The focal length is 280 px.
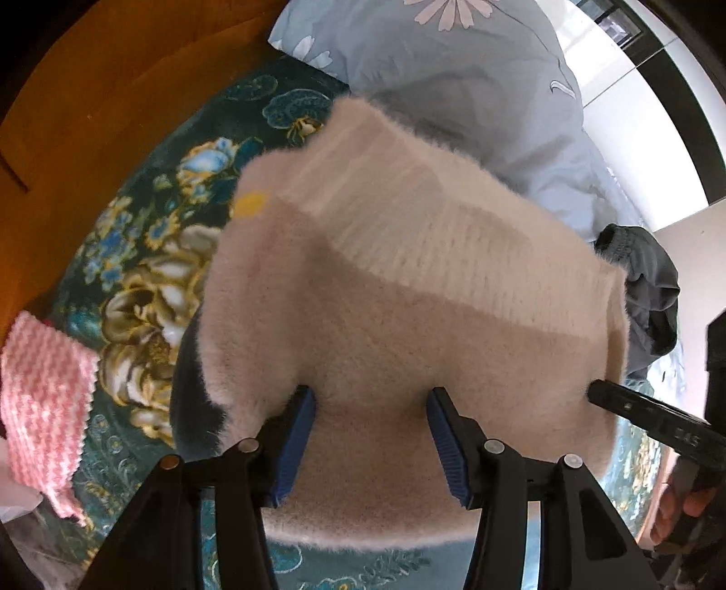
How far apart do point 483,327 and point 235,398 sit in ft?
0.380

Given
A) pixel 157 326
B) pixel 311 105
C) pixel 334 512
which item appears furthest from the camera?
pixel 311 105

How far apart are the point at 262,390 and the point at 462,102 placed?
388 millimetres

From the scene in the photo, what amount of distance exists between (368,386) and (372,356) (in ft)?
0.041

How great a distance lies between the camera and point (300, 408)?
94mm

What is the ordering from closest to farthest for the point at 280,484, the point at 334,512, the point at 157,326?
the point at 280,484
the point at 334,512
the point at 157,326

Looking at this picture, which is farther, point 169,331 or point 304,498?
point 169,331

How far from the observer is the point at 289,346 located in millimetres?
110

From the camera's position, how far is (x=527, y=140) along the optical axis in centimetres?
29.1

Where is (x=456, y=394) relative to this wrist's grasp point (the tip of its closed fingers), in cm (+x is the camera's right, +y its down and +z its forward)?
(4.2, 0.1, -1.1)

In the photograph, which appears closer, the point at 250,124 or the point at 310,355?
the point at 310,355

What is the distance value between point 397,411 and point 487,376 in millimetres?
48

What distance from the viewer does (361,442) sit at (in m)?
0.107

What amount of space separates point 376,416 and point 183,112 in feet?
1.444

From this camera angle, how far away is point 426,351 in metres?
0.119

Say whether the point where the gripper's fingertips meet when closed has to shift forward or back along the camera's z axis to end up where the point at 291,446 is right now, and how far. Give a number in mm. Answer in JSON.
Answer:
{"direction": "back", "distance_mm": 51}

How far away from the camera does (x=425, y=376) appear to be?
0.386 feet

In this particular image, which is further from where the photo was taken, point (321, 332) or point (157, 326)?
point (157, 326)

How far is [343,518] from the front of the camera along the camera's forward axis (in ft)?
0.306

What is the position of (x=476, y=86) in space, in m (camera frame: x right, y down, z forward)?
(0.141, -0.291, 0.246)

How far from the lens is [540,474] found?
6.2cm

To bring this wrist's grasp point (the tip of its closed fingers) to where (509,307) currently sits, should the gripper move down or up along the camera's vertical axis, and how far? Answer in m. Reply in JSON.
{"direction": "up", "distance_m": 0.039}

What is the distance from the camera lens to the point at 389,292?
0.399 feet

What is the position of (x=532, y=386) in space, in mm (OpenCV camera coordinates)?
(91, 39, 130)

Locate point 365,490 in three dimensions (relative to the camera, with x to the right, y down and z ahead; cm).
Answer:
(0.0, 7.2, 9.9)

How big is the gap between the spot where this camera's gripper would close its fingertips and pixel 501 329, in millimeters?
75

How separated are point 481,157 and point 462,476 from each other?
38.9 centimetres
